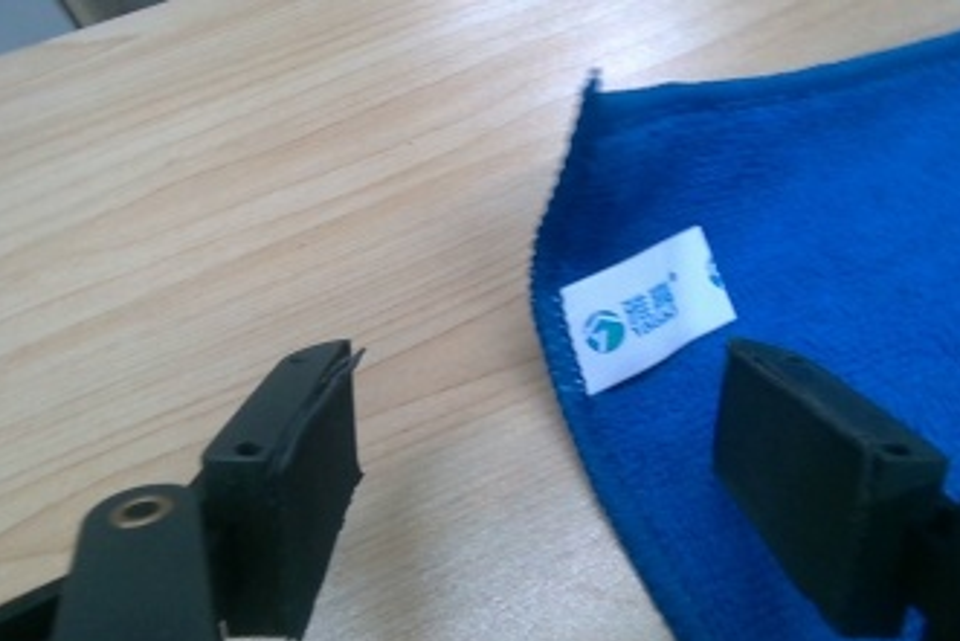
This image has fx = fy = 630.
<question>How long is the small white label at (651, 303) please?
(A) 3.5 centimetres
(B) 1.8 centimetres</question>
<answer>A</answer>
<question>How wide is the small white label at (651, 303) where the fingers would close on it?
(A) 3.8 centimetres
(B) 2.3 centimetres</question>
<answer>B</answer>
